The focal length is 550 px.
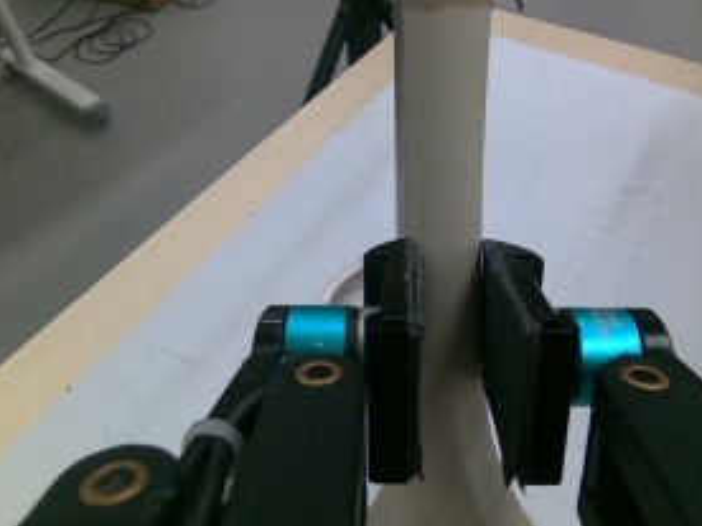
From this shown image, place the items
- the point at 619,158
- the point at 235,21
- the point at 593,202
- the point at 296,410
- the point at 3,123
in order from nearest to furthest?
the point at 296,410 → the point at 593,202 → the point at 619,158 → the point at 3,123 → the point at 235,21

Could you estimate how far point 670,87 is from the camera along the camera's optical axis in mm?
588

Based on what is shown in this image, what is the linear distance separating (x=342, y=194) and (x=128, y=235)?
3.336 feet

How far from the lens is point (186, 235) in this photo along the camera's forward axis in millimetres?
501

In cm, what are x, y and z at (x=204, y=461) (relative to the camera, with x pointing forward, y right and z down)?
(6.3, -1.6, 2.2)

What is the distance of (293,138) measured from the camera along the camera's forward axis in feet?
1.904

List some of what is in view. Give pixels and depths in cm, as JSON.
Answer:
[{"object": "flat handle", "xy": [441, 110], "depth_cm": 9.3}]

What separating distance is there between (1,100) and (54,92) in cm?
22.5

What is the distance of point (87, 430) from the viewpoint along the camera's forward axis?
38.2 centimetres

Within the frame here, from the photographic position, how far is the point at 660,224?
0.465 metres

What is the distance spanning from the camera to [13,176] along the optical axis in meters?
1.549

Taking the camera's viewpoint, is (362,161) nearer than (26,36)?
Yes

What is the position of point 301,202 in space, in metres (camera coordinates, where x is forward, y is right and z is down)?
(0.509, -0.044, -0.056)

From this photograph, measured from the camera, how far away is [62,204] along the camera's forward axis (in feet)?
4.807

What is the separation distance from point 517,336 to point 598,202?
18.04 inches

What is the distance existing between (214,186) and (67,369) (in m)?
0.210

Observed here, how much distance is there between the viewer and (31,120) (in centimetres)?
170.0

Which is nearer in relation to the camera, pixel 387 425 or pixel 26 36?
pixel 387 425
